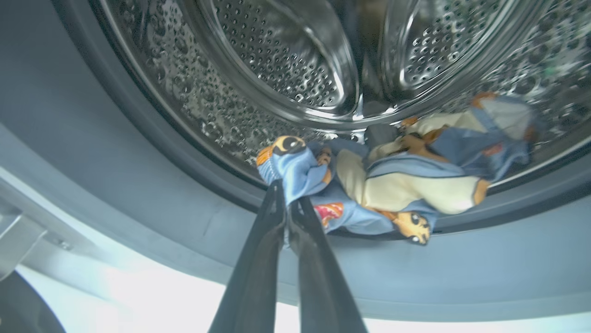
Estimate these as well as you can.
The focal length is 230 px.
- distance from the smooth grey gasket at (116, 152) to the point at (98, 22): 66 millimeters
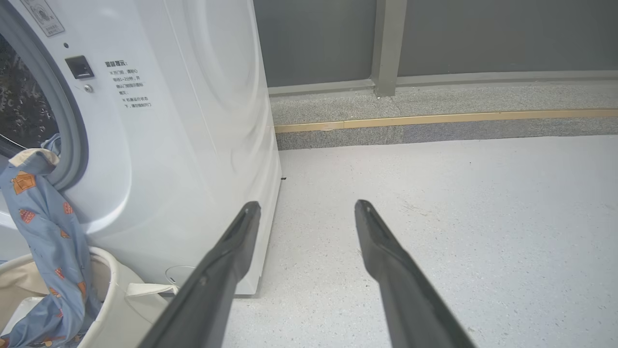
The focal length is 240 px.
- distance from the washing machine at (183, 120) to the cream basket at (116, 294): 270 millimeters
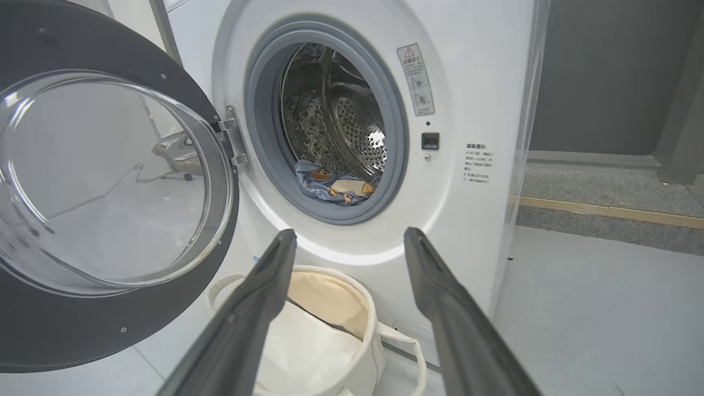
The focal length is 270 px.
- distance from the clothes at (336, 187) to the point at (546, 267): 647 millimeters
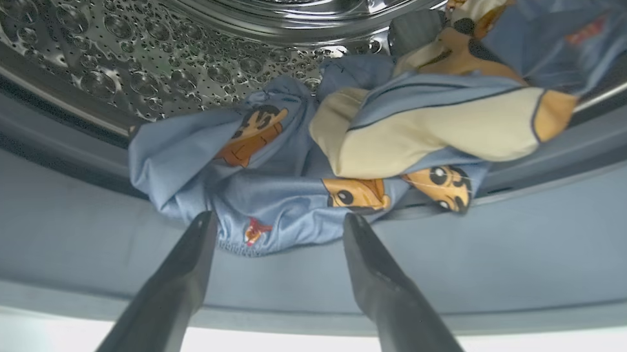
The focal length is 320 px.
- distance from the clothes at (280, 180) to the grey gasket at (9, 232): 108 millimeters
